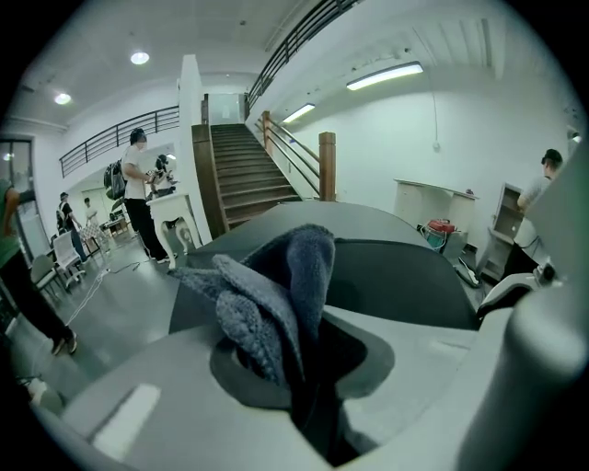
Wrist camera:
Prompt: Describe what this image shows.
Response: A wide-angle view of a bright indoor space with several people standing around, a flight of stairs, and a fuzzy grey-blue object close to the camera.

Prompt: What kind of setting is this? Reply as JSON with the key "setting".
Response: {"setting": "large indoor room"}

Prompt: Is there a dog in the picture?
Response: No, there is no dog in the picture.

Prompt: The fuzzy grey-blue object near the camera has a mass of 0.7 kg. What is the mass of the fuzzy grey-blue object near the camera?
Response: Its mass is 0.7 kg.

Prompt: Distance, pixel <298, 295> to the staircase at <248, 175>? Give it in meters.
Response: 2.56 m

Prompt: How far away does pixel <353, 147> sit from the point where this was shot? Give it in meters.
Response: 2.39 m

